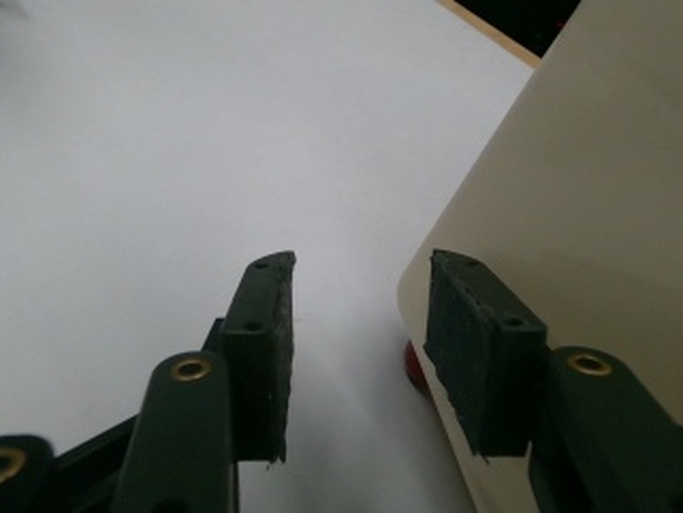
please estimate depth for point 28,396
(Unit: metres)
0.113 m.
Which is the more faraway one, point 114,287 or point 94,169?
Point 94,169.
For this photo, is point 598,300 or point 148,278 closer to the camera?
Point 598,300.
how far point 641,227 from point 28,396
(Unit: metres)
0.137 m.
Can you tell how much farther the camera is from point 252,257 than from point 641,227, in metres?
0.089 m.
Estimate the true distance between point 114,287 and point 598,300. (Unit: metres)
0.128 m.
